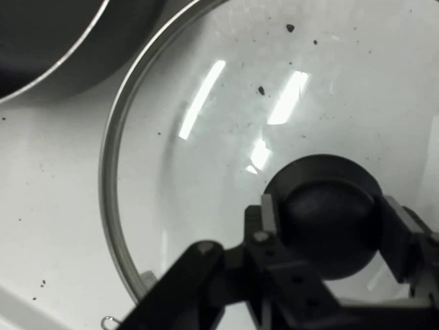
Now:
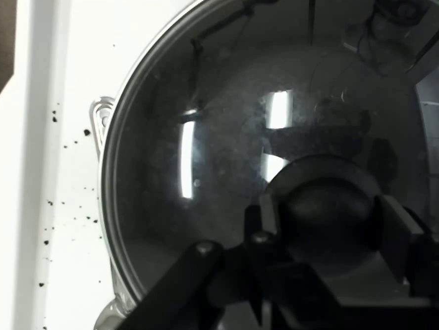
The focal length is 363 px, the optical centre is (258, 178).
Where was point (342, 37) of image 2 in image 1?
out of view
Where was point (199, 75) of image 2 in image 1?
out of view
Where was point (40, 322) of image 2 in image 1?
out of view
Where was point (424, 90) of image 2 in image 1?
out of view
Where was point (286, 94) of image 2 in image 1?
out of view
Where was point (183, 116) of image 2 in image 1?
out of view
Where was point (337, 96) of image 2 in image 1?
out of view
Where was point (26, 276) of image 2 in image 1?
out of view
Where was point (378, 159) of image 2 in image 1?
out of view
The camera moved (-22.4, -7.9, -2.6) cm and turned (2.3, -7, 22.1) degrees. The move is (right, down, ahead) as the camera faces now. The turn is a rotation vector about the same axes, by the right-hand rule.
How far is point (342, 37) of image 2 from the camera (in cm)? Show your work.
In image 1: out of view, so can't triangulate
Estimated depth ≈ 20.3 cm
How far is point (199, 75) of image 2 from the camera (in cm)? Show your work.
In image 1: out of view, so can't triangulate
Estimated depth ≈ 21.2 cm
